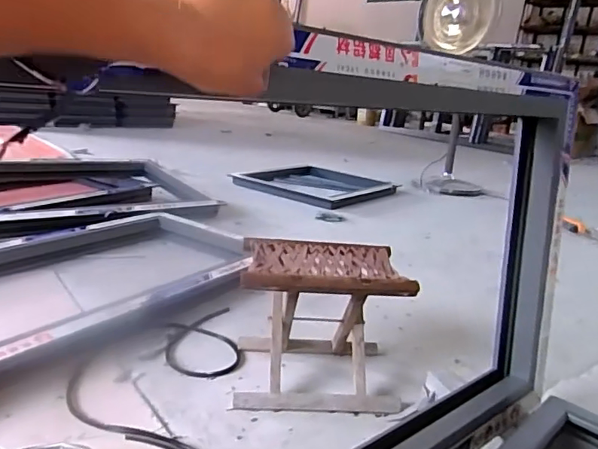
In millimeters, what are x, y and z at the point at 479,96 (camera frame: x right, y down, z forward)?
(231, -164, 664)

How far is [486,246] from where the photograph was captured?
2.210 metres

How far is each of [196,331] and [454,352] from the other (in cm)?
62.4

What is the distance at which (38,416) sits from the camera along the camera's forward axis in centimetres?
87.4

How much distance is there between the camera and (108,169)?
7.802ft

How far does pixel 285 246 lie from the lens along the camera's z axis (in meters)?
1.099

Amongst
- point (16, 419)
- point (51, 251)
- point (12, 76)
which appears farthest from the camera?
point (51, 251)

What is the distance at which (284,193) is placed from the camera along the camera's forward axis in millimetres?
2871

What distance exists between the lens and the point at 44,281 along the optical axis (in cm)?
146.3

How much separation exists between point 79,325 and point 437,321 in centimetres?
91.3

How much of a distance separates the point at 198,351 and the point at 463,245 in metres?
1.422

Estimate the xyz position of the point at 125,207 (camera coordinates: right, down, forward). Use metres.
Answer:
(-0.628, -0.061, 1.877)

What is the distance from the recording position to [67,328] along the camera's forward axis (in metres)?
1.034

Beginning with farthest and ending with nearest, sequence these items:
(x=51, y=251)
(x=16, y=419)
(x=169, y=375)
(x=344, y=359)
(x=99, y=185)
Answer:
(x=99, y=185)
(x=51, y=251)
(x=344, y=359)
(x=169, y=375)
(x=16, y=419)

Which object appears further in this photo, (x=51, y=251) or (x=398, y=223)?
(x=398, y=223)

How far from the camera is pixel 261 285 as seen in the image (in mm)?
916

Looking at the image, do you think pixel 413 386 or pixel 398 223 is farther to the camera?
pixel 398 223

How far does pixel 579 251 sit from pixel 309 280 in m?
1.798

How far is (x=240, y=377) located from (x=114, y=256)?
77.4 cm

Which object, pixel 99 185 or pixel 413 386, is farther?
pixel 99 185

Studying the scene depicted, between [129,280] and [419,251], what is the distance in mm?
1132

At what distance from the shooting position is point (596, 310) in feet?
5.487

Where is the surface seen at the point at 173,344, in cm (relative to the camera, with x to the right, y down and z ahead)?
(-28.1, 26.9, 116.4)
